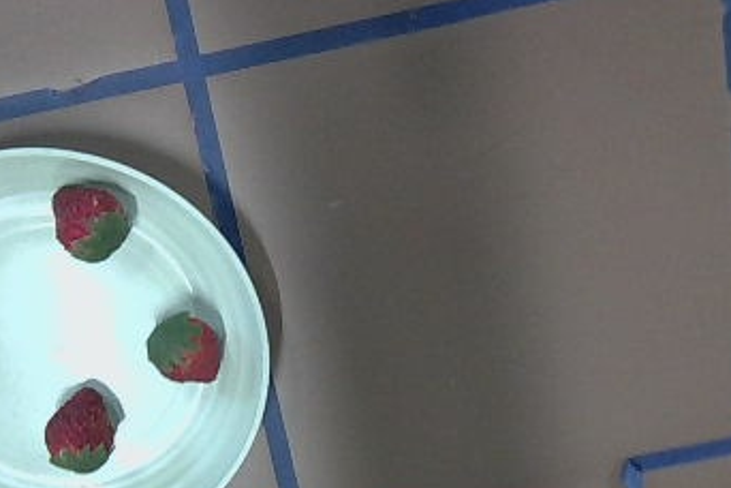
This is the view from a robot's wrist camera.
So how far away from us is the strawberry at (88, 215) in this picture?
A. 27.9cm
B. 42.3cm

B

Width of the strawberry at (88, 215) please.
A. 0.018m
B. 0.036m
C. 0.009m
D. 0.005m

B

